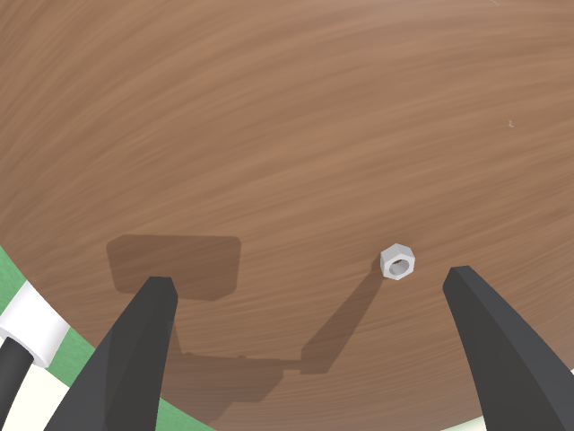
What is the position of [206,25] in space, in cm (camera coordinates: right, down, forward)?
(-2.9, -6.9, 8.6)

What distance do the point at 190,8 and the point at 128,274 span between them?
0.482 feet

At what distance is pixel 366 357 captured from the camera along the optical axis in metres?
0.198

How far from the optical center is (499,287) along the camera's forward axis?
0.158 metres

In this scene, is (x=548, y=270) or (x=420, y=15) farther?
(x=548, y=270)

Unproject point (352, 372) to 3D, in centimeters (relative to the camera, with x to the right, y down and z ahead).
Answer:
(5.4, 13.1, 21.2)

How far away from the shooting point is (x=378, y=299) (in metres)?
0.160

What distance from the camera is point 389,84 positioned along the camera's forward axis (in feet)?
0.318

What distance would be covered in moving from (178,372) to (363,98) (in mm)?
259

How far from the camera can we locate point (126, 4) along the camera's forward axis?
0.258ft

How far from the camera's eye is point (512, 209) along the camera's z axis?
12.4cm

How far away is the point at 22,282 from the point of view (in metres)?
1.577

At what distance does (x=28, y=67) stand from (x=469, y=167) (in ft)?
0.720

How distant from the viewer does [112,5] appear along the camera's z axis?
0.078m

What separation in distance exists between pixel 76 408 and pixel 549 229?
0.237 metres

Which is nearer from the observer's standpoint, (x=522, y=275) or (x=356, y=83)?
(x=356, y=83)

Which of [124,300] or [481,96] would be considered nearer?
[481,96]

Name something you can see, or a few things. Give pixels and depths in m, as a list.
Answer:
- nut [398,267]: 0.142 m
